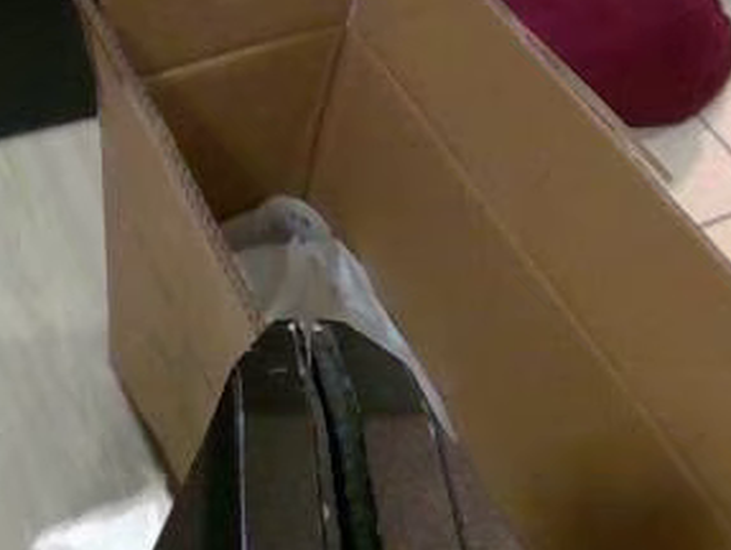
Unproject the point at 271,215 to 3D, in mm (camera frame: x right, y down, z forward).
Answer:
(-67, -42, 733)

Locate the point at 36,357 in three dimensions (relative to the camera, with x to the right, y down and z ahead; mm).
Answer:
(-260, 66, 803)

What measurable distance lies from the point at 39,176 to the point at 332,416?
2.885 ft

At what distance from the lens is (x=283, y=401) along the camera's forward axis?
0.274 ft

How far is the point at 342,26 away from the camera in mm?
651

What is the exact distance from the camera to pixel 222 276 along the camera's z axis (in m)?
0.420

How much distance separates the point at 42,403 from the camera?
782 millimetres

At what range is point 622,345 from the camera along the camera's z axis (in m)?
0.528

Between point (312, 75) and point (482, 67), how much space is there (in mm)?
147

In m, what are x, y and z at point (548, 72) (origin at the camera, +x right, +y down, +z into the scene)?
(0.088, -0.099, 0.524)

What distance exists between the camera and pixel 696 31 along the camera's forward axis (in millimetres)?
993

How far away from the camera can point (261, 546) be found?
7.3 centimetres

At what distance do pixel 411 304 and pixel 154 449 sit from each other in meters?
0.234

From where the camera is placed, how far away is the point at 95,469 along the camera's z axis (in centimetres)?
75.9

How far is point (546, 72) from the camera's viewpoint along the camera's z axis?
1.721 ft
